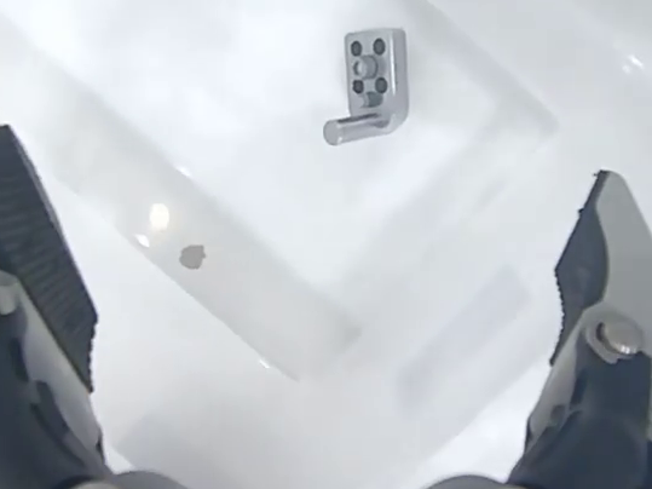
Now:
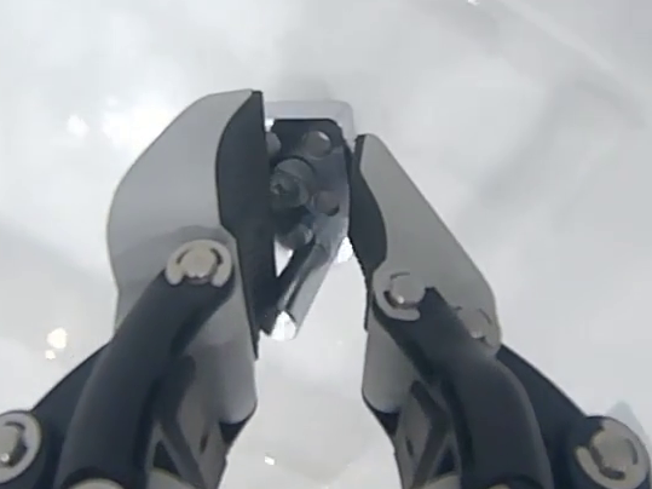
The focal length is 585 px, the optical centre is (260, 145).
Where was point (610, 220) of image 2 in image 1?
[532, 200]
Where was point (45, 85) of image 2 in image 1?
[191, 46]
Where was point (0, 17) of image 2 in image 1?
[178, 0]
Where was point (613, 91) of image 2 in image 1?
[538, 109]
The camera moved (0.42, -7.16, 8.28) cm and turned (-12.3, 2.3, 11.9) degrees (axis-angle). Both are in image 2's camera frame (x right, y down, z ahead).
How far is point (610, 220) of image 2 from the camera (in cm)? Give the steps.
Match in image 1: (532, 200)
Lens distortion: too large to triangulate
Depth by eye: about 15.6 cm
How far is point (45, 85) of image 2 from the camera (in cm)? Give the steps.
Match in image 1: (191, 46)
Lens distortion: small
With the camera's turn undone = (191, 46) rotated by (12.3, -2.3, -11.9) degrees = (128, -70)
Shift in y = -70 - 85 = -155 px
Pixels from centre = -70 - 145 = -215 px
Depth = (focal length * move down - pixels from centre * move ahead) / shift = (585 * (-7.16) - (-215) * 8.28) / (-155) = (-4188.6 - (-1780.2)) / (-155) = -2408.4 / (-155) = 15.5 cm
